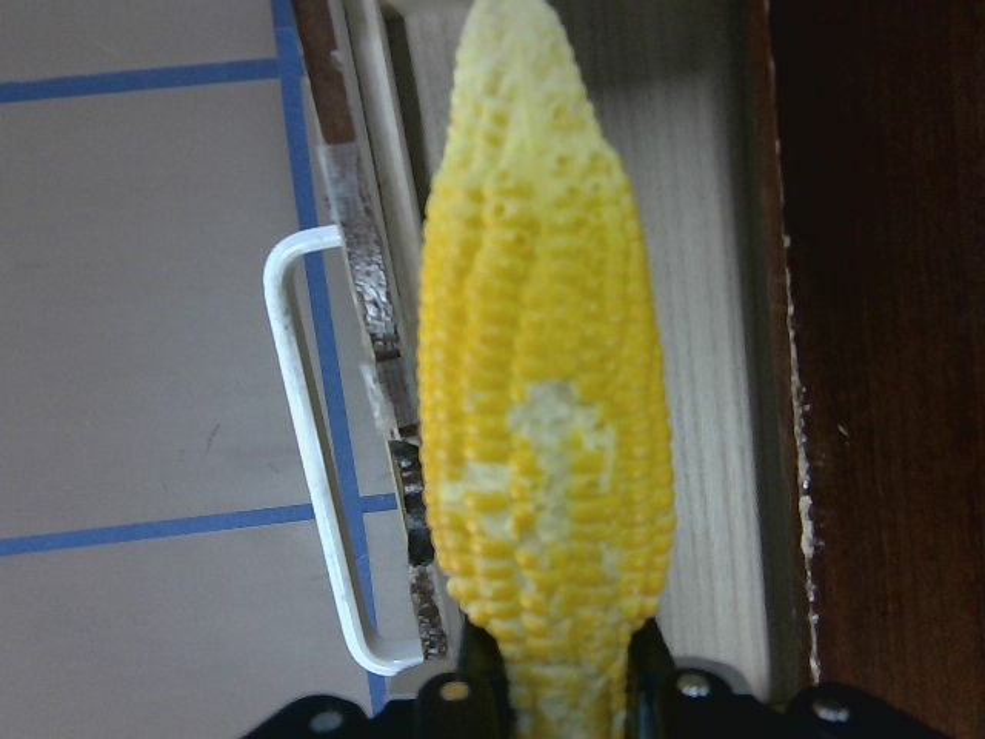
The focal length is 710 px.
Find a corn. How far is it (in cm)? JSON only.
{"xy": [545, 431], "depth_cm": 11.9}
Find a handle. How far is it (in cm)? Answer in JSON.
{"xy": [380, 655], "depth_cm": 27.0}
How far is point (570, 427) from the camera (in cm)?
12.0
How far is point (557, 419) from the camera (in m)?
0.119
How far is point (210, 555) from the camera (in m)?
0.413
